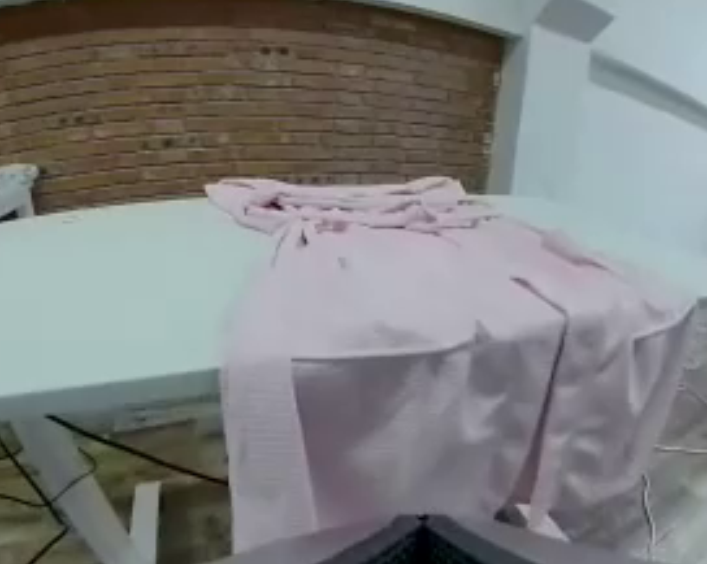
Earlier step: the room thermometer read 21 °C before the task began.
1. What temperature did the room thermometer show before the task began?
It showed 21 °C.
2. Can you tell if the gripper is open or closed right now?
I can't tell, because only a dark piece at the bottom edge is in view and no separate jaws can be made out.
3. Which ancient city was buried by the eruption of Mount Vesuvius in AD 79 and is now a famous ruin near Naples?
Pompeii
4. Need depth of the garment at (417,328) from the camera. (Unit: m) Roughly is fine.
0.25
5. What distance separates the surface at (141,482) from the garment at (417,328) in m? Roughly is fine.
1.10
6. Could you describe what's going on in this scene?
A light pink garment is spread over a white table, with part of it bunched up at the far side and the rest hanging over the near edge. Behind the table are a brick wall and a pale wall, and some cables run near the floor. A dark piece of equipment pokes into the bottom of the view.
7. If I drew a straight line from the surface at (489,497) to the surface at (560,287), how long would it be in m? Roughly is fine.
0.21
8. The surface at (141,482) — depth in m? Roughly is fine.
0.97
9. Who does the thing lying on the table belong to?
The photo doesn't show who owns it, so I can't tell.
